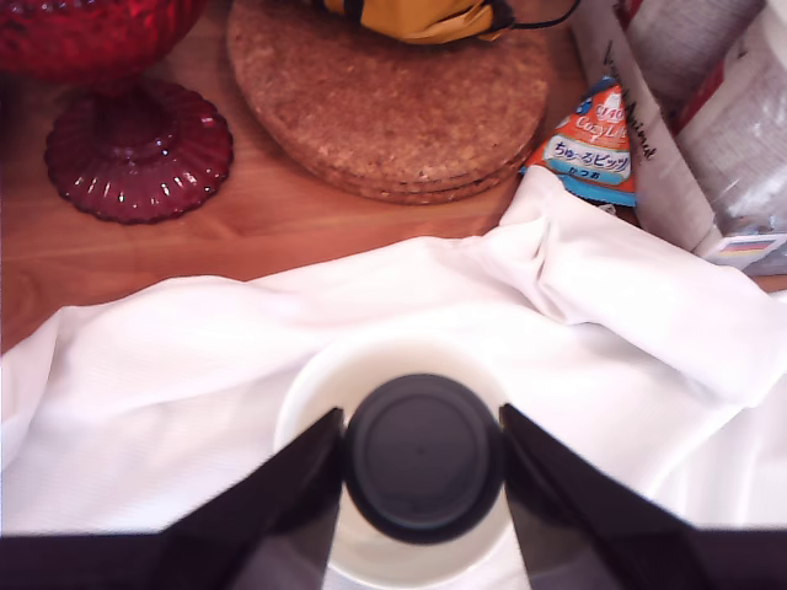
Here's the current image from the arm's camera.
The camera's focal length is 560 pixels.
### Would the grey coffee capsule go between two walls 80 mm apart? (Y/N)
Y

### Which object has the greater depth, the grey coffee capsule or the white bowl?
Probably the white bowl.

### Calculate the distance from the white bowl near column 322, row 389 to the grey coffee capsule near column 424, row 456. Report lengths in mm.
I get 88 mm.

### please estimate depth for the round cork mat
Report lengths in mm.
That's 312 mm.

